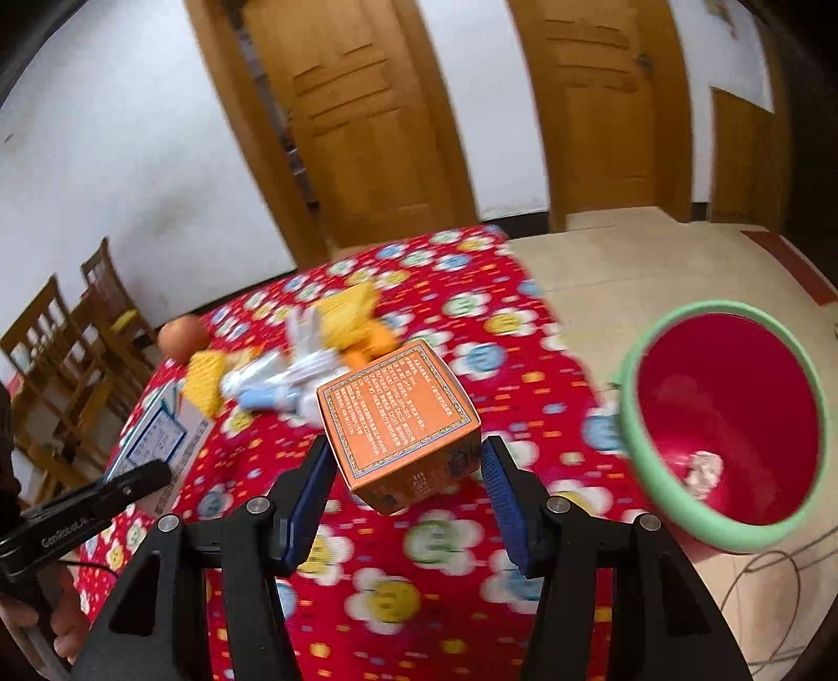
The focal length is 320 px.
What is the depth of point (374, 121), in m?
1.294
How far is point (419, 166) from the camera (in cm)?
143.1
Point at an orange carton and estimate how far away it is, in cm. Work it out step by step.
Location: (403, 424)
Endpoints: (337, 460), (466, 395)
Span in pixels = sqrt((466 - 337)**2 + (460 - 395)**2) = 144 px
Actual span ~ 4.8 cm
Depth = focal length * actual span / span in pixels = 320 * 4.8 / 144 = 10.7 cm
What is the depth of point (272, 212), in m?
1.380
